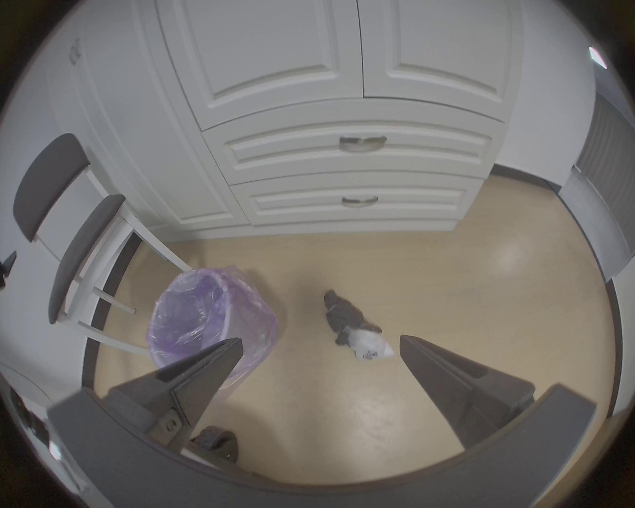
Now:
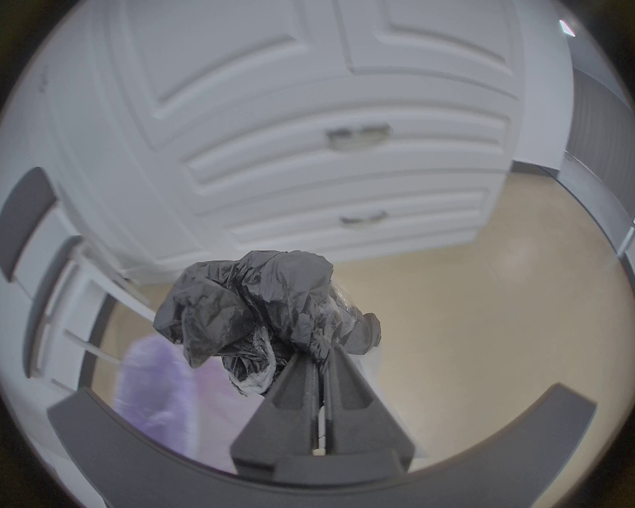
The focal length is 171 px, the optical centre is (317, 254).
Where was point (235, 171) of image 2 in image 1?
[267, 155]
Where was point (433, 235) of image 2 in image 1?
[416, 221]
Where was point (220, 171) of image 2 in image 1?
[255, 154]
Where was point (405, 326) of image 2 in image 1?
[382, 286]
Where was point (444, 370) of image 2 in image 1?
[407, 323]
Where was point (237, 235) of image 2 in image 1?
[260, 203]
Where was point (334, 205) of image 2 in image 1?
[339, 189]
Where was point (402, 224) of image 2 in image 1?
[390, 209]
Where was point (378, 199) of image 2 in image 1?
[372, 188]
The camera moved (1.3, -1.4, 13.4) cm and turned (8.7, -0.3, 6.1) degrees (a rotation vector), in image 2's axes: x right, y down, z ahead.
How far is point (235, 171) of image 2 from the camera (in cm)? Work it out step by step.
In image 1: (267, 155)
Lens distortion: too large to triangulate
Depth ≈ 29.7 cm
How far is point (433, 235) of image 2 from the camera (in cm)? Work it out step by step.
In image 1: (416, 221)
Lens distortion: too large to triangulate
Depth ≈ 43.6 cm
